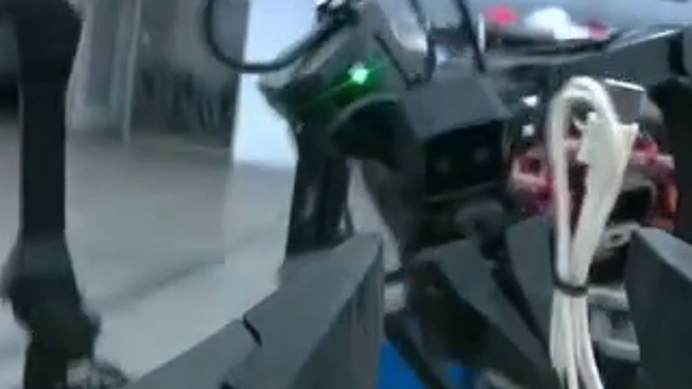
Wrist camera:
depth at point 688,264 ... 8 cm.
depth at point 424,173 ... 32 cm.
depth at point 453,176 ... 32 cm.
